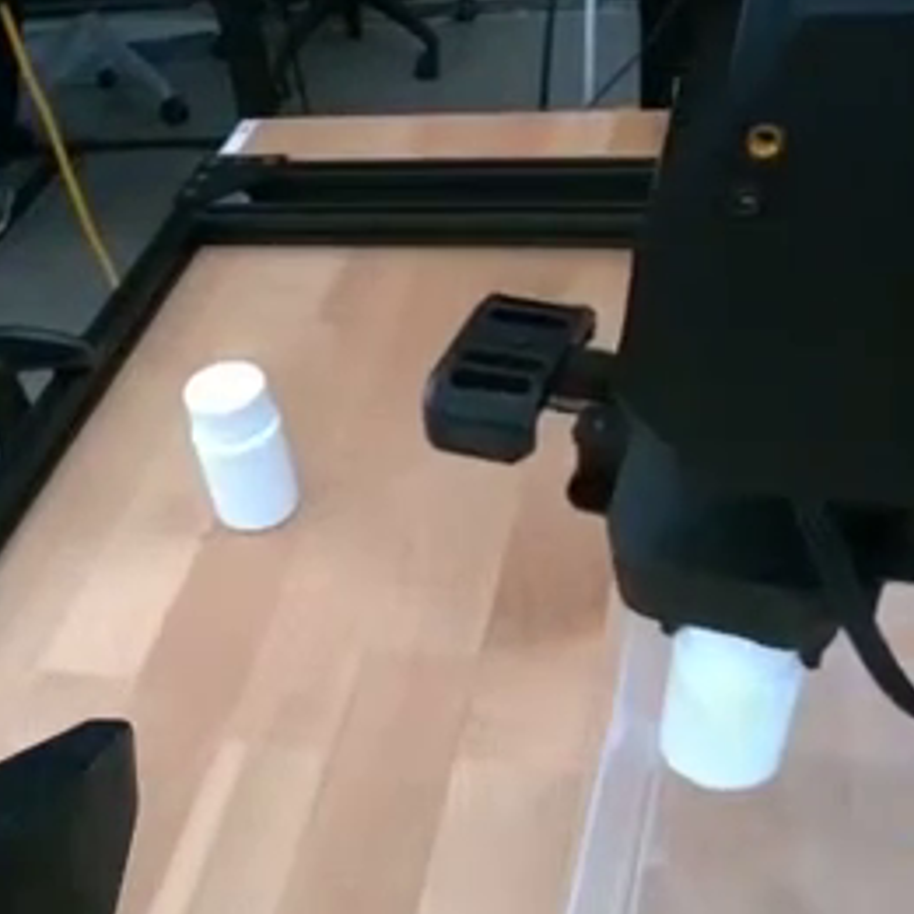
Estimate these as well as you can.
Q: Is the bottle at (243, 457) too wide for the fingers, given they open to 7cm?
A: no
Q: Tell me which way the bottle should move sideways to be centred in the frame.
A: right
